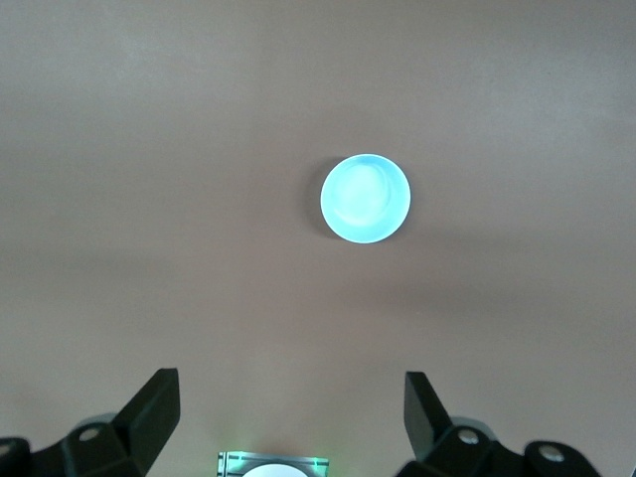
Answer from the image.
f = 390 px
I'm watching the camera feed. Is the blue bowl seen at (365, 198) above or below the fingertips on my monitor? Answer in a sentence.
In the picture, the blue bowl seen at (365, 198) is above the fingertips.
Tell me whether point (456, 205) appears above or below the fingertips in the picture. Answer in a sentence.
In the picture, point (456, 205) is above the fingertips.
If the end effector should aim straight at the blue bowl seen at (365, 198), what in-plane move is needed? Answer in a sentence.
Correction is 0.079 m to the right and 0.074 m up.
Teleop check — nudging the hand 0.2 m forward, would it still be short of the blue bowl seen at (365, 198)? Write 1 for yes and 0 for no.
1
